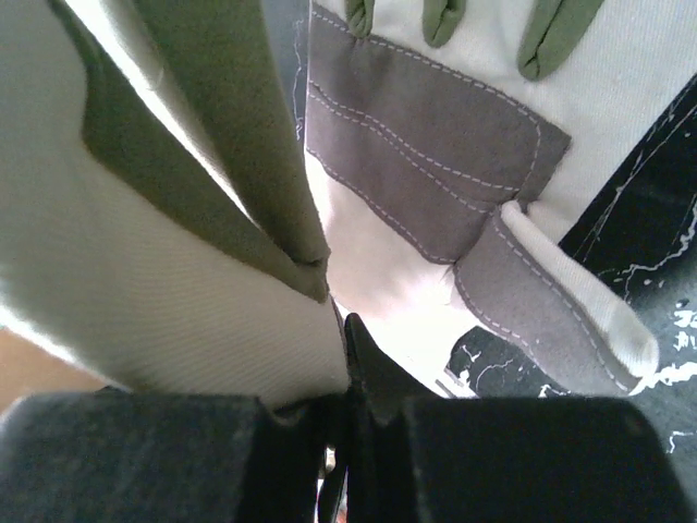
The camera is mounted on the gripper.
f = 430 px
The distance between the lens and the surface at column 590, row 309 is 12.0 centimetres.
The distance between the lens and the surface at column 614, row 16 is 10.2 centimetres.
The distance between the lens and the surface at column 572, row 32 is 10.9 centimetres.
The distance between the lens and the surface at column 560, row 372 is 13.8 centimetres.
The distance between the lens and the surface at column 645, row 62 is 10.4 centimetres.
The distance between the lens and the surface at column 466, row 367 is 23.1 centimetres.
